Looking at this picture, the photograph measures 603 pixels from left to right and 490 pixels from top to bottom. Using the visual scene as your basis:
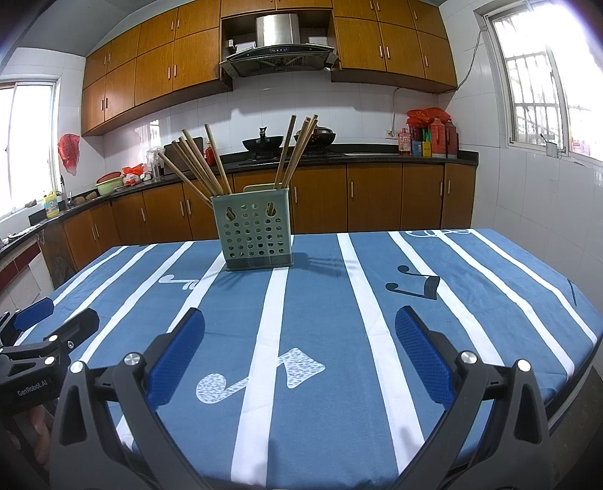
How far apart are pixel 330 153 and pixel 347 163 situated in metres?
0.30

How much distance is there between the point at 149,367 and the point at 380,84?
94.10 inches

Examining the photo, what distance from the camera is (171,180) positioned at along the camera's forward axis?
1.43 meters

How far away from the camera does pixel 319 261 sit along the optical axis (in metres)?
0.44

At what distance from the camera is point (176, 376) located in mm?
73

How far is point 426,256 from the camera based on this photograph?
425 mm

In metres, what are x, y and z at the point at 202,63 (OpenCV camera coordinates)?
(-0.758, -1.408, 1.256)

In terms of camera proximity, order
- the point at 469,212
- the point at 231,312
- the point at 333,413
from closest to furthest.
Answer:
the point at 333,413
the point at 231,312
the point at 469,212

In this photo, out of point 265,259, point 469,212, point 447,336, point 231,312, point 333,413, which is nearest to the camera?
point 333,413

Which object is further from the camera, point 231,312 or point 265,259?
point 265,259

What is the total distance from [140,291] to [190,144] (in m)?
0.28

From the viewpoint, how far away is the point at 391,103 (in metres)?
1.76

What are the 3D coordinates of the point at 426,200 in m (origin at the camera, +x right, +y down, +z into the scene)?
(0.968, -0.347, 1.563)

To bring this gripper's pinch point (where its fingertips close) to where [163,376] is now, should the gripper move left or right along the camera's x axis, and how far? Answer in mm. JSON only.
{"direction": "left", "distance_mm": 51}

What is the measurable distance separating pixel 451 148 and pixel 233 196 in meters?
2.06

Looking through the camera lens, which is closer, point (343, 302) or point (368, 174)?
point (343, 302)

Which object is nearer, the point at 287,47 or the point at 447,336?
the point at 447,336

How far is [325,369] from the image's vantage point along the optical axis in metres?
0.21

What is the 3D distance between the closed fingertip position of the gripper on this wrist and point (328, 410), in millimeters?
120

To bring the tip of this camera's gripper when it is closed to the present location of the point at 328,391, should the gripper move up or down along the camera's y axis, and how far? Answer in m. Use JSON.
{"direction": "down", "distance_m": 0.102}

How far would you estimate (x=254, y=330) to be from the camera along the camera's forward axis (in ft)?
0.90

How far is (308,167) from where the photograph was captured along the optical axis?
57.33 inches

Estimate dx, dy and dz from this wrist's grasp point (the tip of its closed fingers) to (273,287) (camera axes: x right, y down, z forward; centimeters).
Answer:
(-4.4, 3.0, 23.5)

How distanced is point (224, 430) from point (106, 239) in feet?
6.40

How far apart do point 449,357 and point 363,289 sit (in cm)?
28.0

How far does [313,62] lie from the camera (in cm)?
146.8

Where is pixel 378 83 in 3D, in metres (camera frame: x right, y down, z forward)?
(0.719, -1.490, 1.658)
